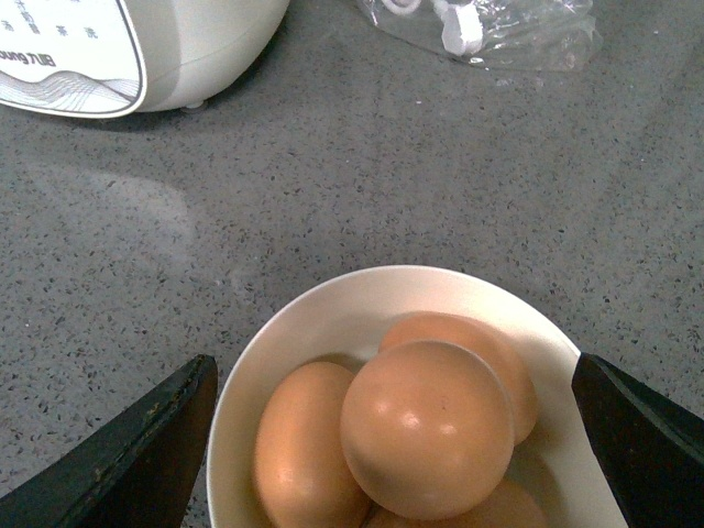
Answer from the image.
- Should the jaws be shifted right to match up with the white bowl at [338, 321]? Answer yes or no.
= No
- What advance is still needed to bring the fingertips level with the white bowl at [338, 321]? Use cm. Digits only.
= 5.0
- What is the two-direction offset between the gripper axis and the white appliance? Use cm. Digits only. Count right and up as positive.
= -13.6, 5.2
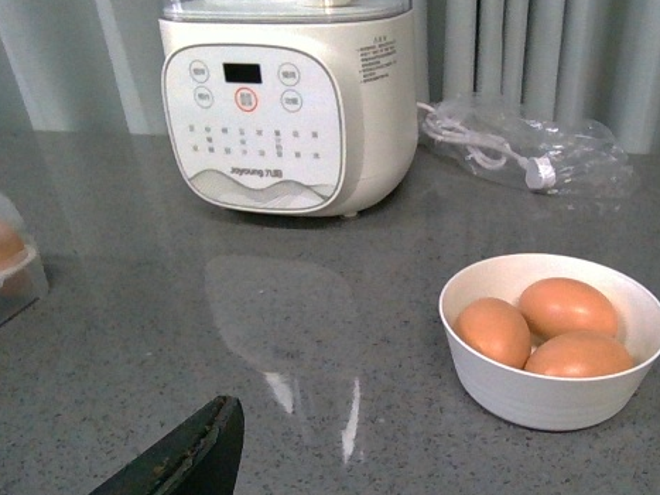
- Should the jaws be shifted right to match up with the white bowl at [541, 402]? Answer yes or no.
= Yes
- What advance is still needed to bring the fingertips level with the white bowl? Use cm. Digits only.
= 12.4
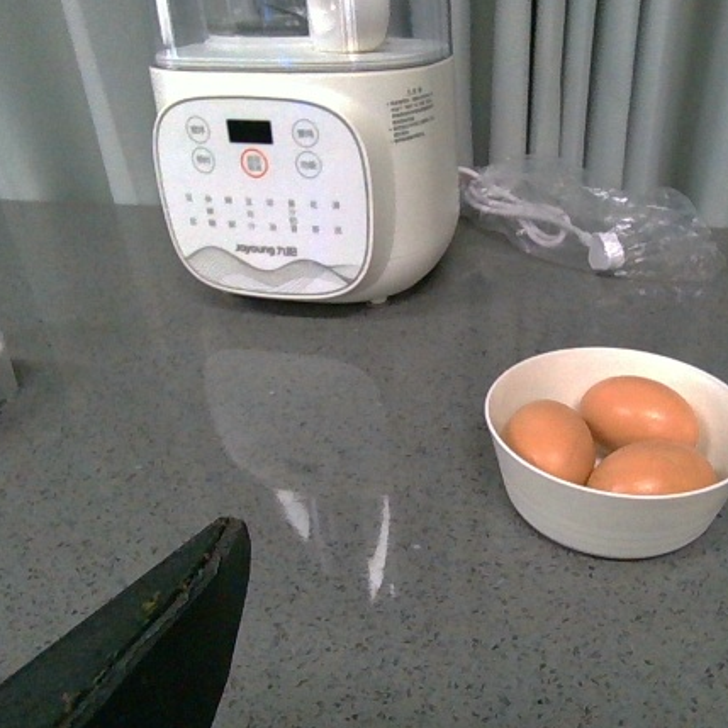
- Should the jaws be shifted right to match up with the white appliance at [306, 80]? Answer yes or no.
= No
- What advance is still needed to bring the fingertips level with the white bowl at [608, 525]? Use cm. Digits only.
= 12.5
